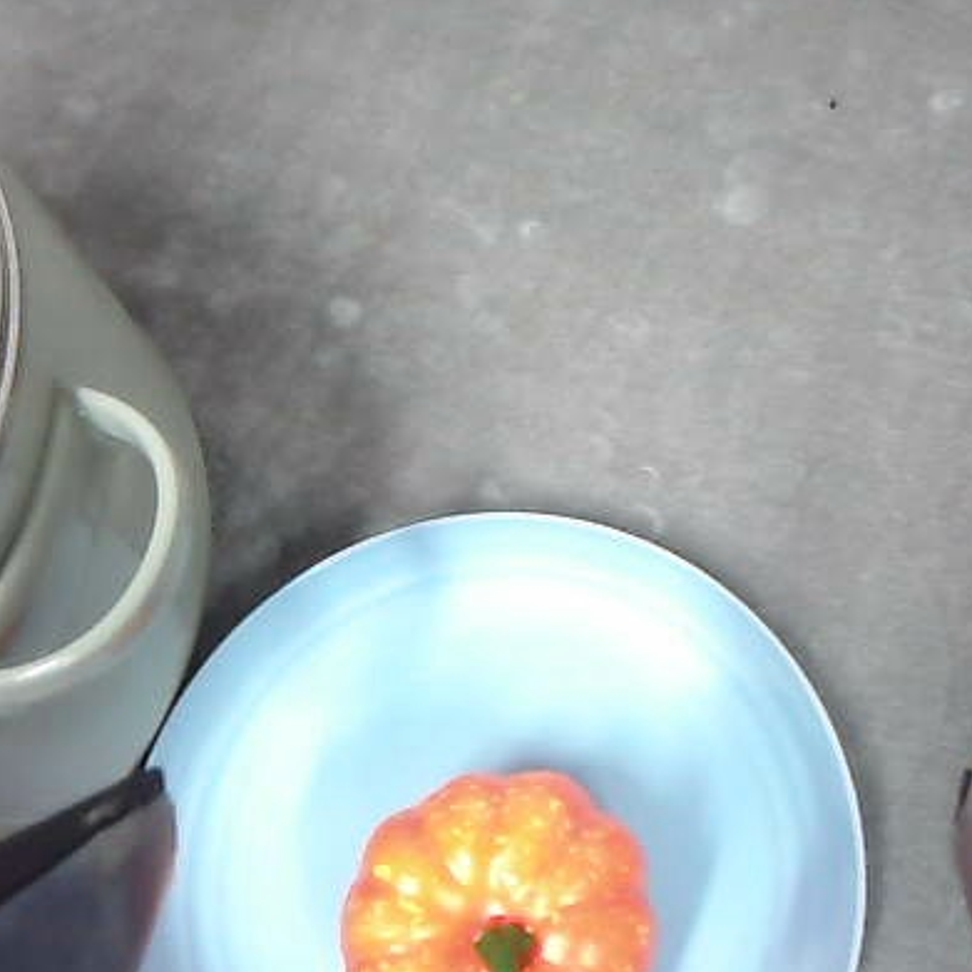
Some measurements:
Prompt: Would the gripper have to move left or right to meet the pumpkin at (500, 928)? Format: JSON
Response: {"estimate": "left"}

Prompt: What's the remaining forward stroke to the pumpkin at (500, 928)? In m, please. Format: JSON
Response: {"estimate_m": 0.101}

